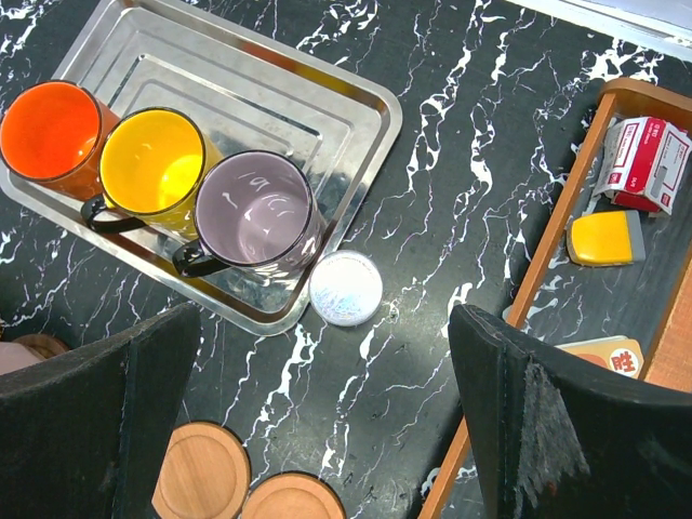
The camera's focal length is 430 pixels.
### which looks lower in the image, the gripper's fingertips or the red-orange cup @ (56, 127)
In the image, the gripper's fingertips appear lower than the red-orange cup @ (56, 127).

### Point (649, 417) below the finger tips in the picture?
Yes.

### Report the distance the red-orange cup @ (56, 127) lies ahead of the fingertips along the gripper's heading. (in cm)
That'd be 25.3 centimetres.

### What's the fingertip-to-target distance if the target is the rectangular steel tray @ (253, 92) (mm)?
The rectangular steel tray @ (253, 92) is 342 millimetres away.

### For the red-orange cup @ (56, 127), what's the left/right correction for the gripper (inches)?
About 9.6 inches to the left, I think.

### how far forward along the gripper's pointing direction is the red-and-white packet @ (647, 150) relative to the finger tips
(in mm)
Roughly 201 millimetres.

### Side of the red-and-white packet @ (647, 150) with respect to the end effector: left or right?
Right, I think.

